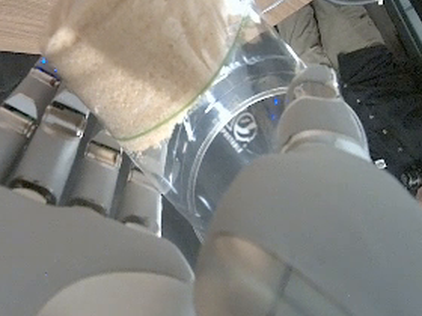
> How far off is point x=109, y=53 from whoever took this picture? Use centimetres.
about 9.4cm
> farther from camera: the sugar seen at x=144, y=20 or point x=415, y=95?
point x=415, y=95
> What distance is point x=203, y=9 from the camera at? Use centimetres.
about 10.0cm
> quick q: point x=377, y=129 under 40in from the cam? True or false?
false
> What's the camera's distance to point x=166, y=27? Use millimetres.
about 96mm
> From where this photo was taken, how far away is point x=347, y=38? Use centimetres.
about 167.8cm
